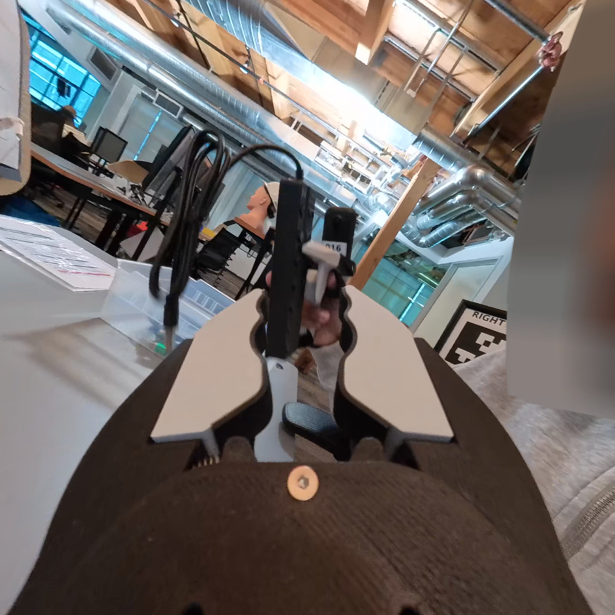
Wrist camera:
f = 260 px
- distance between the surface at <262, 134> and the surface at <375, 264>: 3.6 m
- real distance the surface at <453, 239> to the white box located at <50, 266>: 4.7 m
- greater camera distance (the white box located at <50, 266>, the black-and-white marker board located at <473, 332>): the black-and-white marker board
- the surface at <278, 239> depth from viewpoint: 0.2 m
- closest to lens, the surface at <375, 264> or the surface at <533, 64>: the surface at <533, 64>
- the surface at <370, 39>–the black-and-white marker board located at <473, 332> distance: 2.9 m
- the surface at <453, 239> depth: 4.1 m
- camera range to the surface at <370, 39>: 2.3 m
